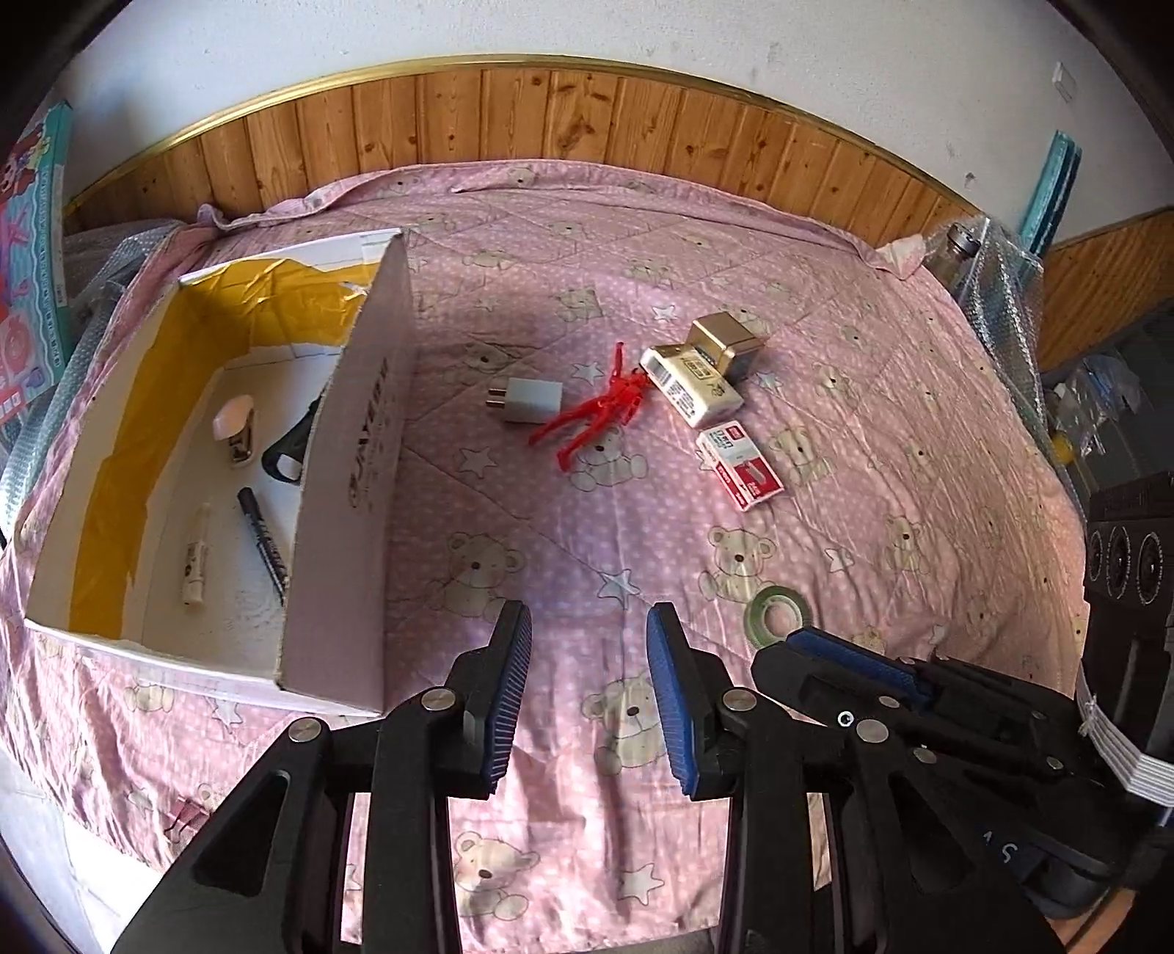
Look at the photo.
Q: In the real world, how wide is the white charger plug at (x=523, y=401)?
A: For the white charger plug at (x=523, y=401), the width is 35 mm.
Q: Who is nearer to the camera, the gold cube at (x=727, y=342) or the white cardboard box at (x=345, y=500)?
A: Of the gold cube at (x=727, y=342) and the white cardboard box at (x=345, y=500), the camera is closer to the white cardboard box.
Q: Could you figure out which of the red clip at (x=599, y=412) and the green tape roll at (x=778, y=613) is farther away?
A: Of the two, the red clip at (x=599, y=412) and the green tape roll at (x=778, y=613), the farther is the red clip.
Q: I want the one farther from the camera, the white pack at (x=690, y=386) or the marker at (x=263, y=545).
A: Looking at the white pack at (x=690, y=386) and the marker at (x=263, y=545), the one further back is the white pack.
